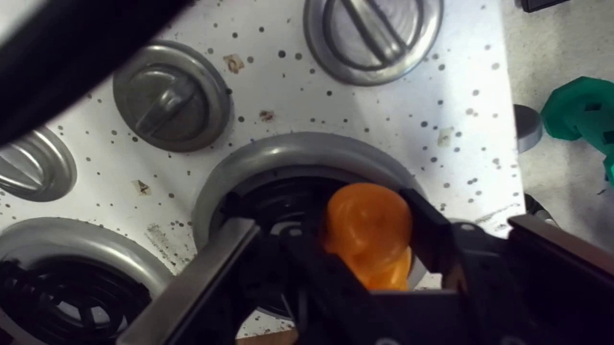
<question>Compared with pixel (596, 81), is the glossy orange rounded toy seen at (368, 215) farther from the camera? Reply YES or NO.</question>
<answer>NO</answer>
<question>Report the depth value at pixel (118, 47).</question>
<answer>approx. 15.5 cm</answer>
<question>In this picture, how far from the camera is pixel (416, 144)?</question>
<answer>approx. 16.5 cm</answer>
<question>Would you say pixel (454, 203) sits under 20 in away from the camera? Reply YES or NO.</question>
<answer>YES</answer>
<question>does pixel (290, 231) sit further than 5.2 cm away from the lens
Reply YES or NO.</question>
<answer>YES</answer>
